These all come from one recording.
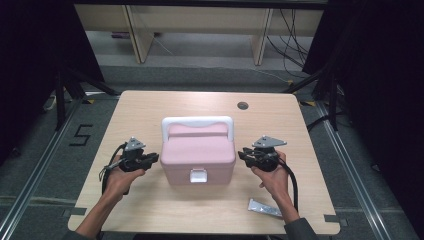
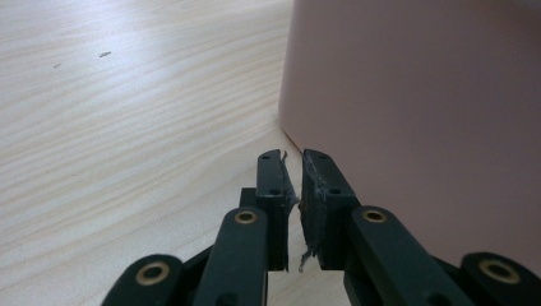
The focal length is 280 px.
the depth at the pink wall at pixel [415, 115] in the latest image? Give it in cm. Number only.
11
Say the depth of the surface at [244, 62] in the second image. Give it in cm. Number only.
22
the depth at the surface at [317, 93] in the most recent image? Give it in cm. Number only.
15
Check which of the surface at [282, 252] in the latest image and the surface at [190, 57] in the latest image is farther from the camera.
surface at [190, 57] in the latest image
